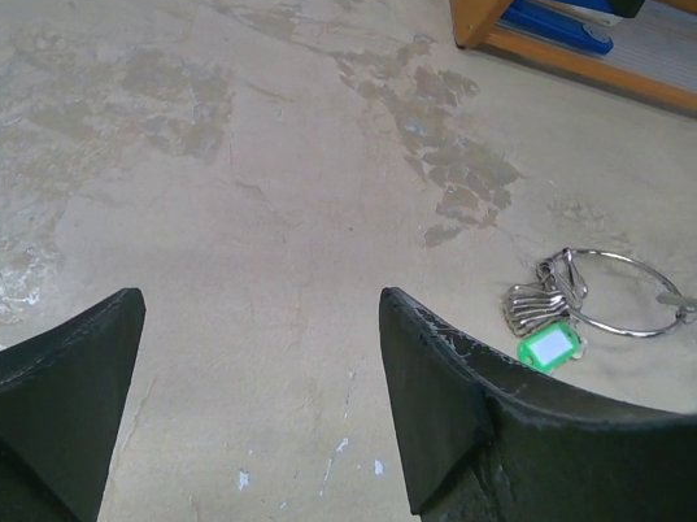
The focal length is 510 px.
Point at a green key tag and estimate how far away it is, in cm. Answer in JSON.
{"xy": [557, 343], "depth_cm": 32.0}
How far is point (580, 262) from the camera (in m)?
0.366
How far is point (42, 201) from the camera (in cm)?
27.5
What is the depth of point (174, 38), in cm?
35.6
